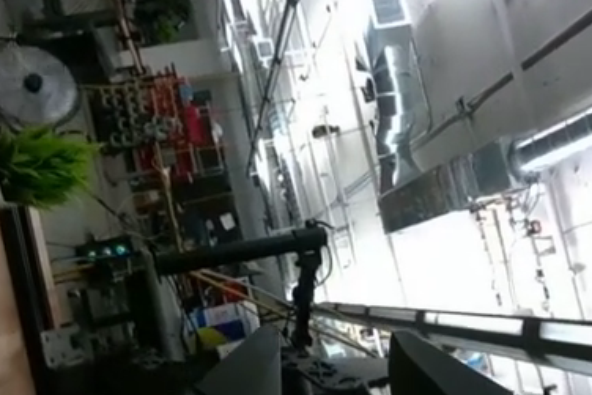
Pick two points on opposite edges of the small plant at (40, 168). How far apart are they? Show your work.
True size ≈ 9.6 cm
Endpoints: (33, 207), (48, 128)
Size in pixels = √((48 − 33)² + (207 − 128)²) = 80 px
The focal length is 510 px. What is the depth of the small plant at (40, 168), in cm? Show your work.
Depth = focal length × true size / size in pixels = 510 × 9.6 / 80 = 61.2 cm
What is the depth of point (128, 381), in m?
0.746
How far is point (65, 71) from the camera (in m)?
2.972
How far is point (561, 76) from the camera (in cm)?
217.4
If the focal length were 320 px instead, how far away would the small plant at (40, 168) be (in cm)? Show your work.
Depth = focal length × true size / size in pixels = 320 × 9.6 / 80 = 38.4 cm
